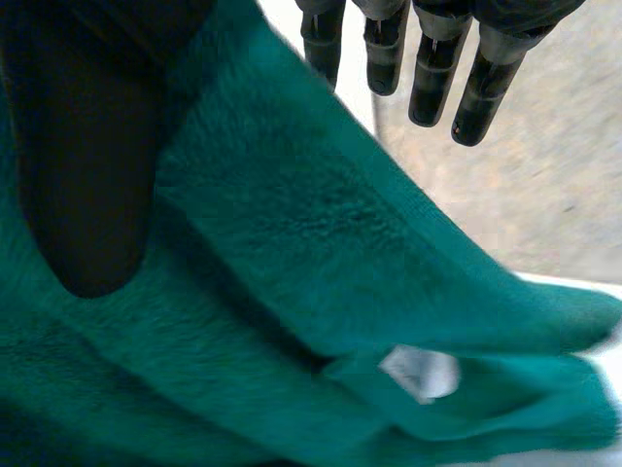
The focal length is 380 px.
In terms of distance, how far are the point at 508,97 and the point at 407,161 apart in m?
0.22

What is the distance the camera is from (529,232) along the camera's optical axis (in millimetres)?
572

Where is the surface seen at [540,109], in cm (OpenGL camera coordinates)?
(32.7, 16.9, -53.1)

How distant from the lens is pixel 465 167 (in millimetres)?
647

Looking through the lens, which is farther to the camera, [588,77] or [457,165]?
[457,165]

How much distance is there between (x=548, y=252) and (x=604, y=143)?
0.532 feet

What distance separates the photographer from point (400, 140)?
2.496 feet

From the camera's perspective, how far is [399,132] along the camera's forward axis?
2.494 ft

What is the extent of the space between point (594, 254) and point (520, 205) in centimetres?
11.6

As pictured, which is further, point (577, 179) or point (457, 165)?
point (457, 165)

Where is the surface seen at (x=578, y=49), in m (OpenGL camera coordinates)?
(0.345, 0.230, -0.482)

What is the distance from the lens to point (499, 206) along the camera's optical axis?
607 mm

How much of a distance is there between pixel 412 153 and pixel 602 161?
318 millimetres

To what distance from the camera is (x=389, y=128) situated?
0.78 m

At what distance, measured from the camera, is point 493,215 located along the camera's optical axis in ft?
2.02

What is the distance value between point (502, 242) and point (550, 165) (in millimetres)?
138

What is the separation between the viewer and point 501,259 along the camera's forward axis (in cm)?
61.9

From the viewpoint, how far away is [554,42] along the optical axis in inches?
19.80

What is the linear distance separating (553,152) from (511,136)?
6.6 centimetres

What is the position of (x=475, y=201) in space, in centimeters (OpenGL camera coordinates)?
(28.2, 4.8, -64.1)

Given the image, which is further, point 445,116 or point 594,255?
point 445,116
